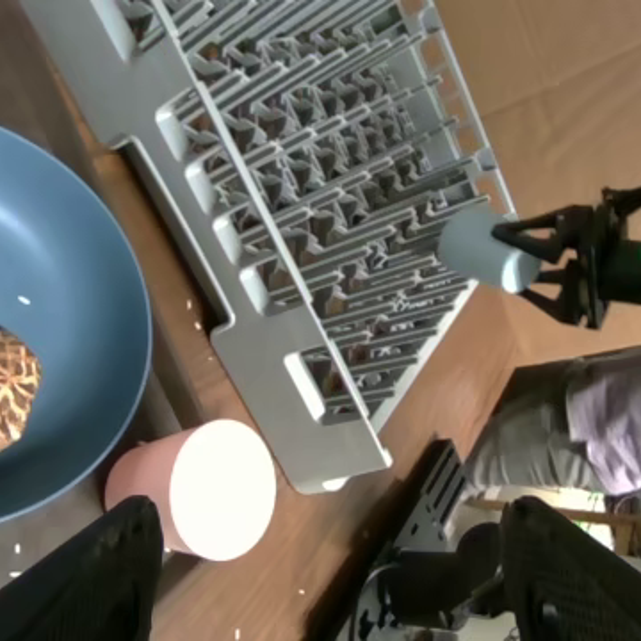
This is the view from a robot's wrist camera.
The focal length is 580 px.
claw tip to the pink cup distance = 23.5 cm
